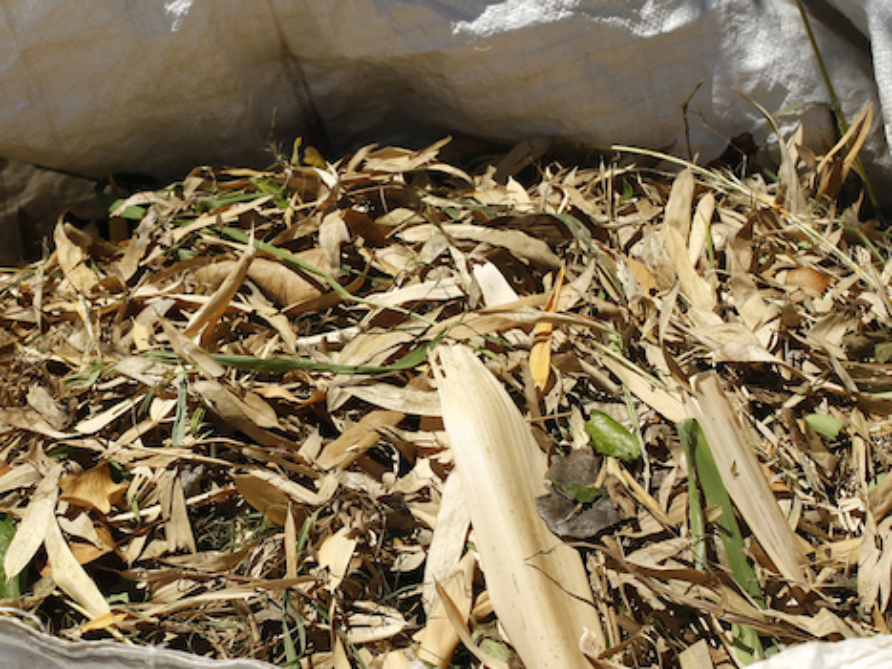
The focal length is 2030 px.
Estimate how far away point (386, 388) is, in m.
0.875
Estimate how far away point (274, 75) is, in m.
0.992
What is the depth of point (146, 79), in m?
0.966
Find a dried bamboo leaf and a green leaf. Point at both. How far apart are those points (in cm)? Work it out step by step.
Dried bamboo leaf: at (518, 534), depth ≈ 80.8 cm
Green leaf: at (715, 511), depth ≈ 83.1 cm
Difference in the image plane ≈ 8.5 cm
Depth difference = 83.1 - 80.8 = 2.3 cm
Total distance = √(difference in the image plane² + depth difference²) = √(8.5² + 2.3²) = 8.8 cm
